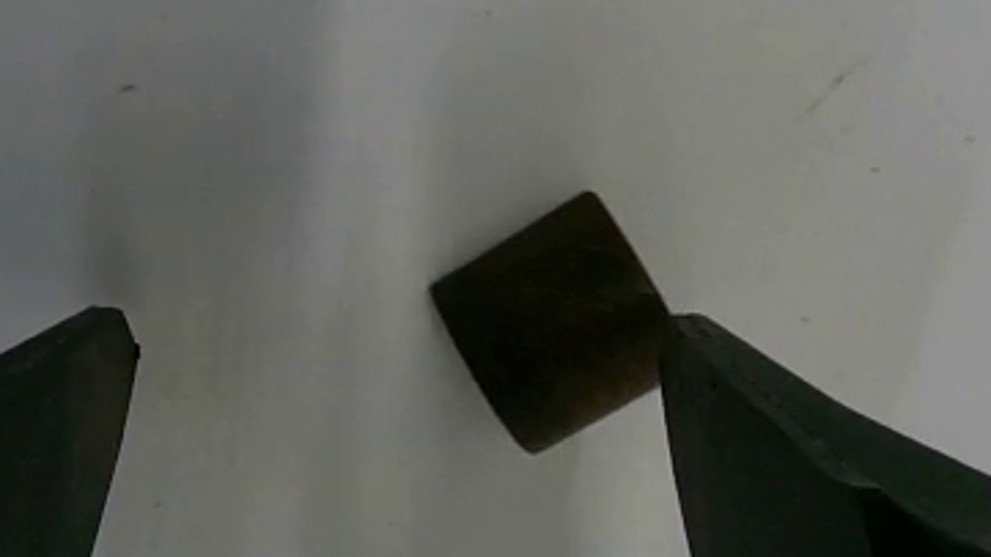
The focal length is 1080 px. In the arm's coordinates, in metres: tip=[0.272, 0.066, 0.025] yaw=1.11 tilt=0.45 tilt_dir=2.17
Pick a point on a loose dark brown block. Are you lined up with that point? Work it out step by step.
Loose dark brown block: pixel (553, 322)
Going straight down, the gripper lands at: (372, 280)
Gap right in the image ≈ 0.027 m
Gap up in the image ≈ -0.008 m
Image right, in the arm's axes = (cos(yaw), sin(yaw)) = (cos(1.11), sin(1.11)) = (0.445, 0.896)
Image up, in the arm's axes = (-sin(yaw), cos(yaw)) = (-0.896, 0.445)
Move = gap right · image right + gap up · image up = 0.027 · (0.445, 0.896) + (-0.008) · (-0.896, 0.445) = (0.019, 0.021) m
New position = tip + move = (0.272, 0.066) + (0.019, 0.021) = (0.291, 0.087) m
Length of the move = √(0.019² + 0.021²) = 0.028 m
Lined up (within 0.02 m)? 0.028 ≥ 0.02, so no
